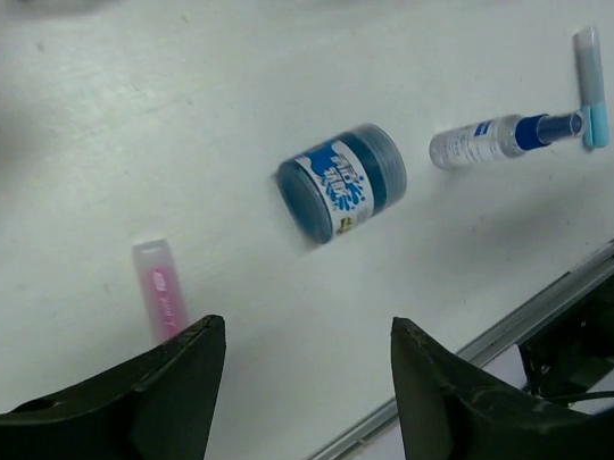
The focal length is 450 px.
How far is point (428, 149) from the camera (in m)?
0.39
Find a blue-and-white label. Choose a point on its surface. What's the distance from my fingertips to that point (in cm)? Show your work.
Where the fingertips would meet: at (306, 327), depth ≈ 14.9 cm
Blue-and-white label: at (332, 165), depth ≈ 29.3 cm
Forward = object depth − fingertip depth = 29.3 − 14.9 = 14.4 cm
Right of the fingertips ≈ 1.2 cm
Down from the fingertips ≈ -9.0 cm
Total distance = √(forward² + right² + down²) = √(14.4² + 1.2² + (-9.0)²) = 17.0 cm
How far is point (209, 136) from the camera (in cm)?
31.4
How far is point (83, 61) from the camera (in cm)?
27.6
